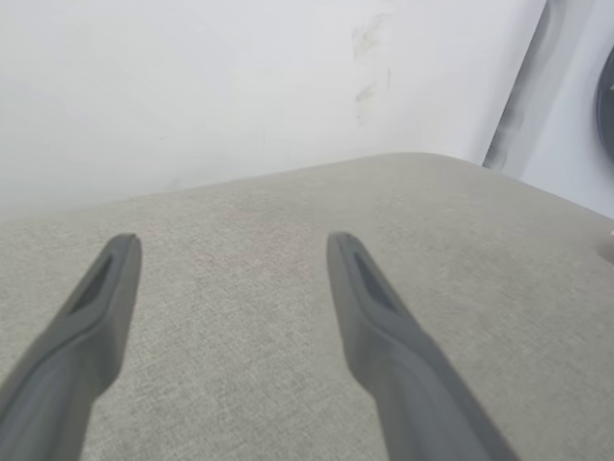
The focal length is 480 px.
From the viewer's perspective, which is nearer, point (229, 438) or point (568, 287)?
point (229, 438)

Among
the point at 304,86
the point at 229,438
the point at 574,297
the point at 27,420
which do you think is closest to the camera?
the point at 27,420

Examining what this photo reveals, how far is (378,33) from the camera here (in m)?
0.756

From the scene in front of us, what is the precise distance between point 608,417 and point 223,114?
1.692ft

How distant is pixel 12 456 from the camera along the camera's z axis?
0.058m

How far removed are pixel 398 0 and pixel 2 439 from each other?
2.675 feet

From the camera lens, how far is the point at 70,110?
48.2 cm

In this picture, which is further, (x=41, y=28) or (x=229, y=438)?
(x=41, y=28)

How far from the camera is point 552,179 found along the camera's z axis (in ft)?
3.668

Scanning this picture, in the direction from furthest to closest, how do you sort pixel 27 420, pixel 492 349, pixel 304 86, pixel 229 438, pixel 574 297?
pixel 304 86, pixel 574 297, pixel 492 349, pixel 229 438, pixel 27 420

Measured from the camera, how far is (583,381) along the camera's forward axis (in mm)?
270

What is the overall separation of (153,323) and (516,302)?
231 mm

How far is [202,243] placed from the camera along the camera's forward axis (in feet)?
1.048

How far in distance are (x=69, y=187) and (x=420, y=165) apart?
40.4cm

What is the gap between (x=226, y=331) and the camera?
243 millimetres

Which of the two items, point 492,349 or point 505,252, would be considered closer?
point 492,349

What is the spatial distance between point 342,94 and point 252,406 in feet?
2.076

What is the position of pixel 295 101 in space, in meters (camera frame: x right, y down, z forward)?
(-0.017, -0.190, 0.701)

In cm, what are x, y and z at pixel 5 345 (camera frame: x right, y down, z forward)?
(-13.9, 5.4, 20.6)

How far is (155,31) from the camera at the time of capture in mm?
510

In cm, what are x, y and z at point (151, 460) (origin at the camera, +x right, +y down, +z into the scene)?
(-5.9, 8.7, 17.5)

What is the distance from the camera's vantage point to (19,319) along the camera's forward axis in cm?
22.2

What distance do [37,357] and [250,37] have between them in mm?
594
